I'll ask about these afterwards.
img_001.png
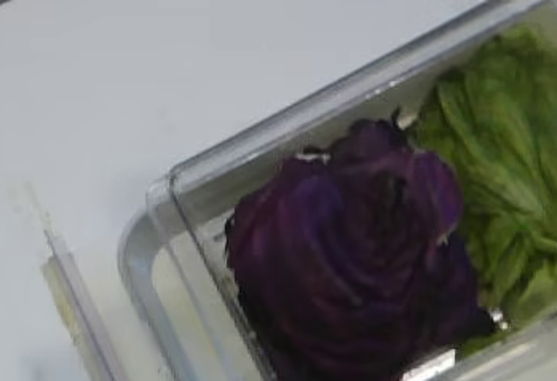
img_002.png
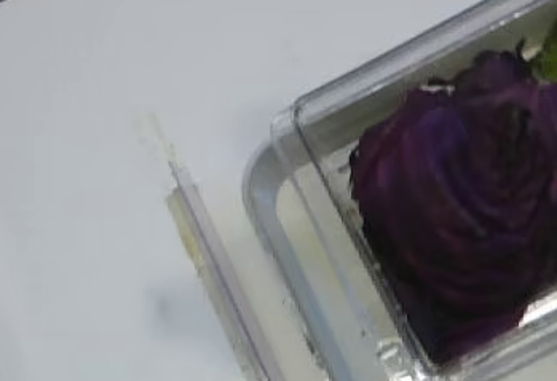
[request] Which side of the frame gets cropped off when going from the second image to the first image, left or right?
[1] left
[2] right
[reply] 1
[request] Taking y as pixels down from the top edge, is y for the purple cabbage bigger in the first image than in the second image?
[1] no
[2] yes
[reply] 2
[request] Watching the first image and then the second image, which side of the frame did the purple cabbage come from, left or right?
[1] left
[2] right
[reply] 1
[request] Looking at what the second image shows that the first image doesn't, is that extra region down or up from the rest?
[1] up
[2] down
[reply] 2
